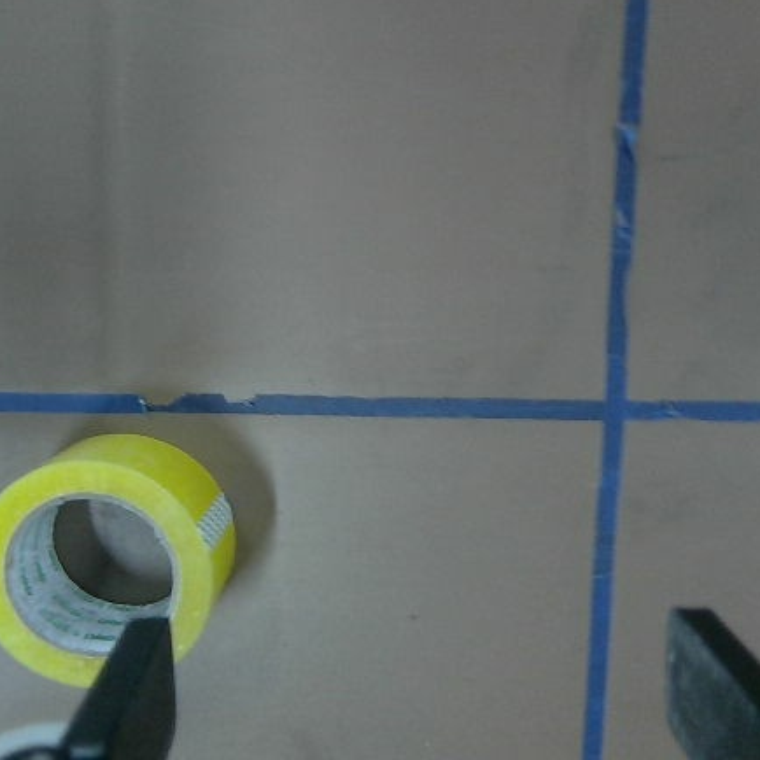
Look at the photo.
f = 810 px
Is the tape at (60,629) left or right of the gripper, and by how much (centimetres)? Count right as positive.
-16
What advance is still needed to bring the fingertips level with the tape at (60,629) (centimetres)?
22
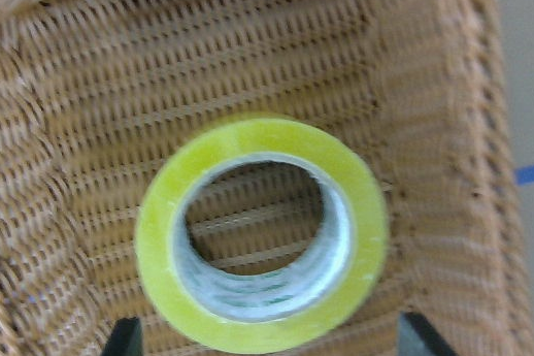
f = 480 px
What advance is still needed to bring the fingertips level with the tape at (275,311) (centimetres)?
6
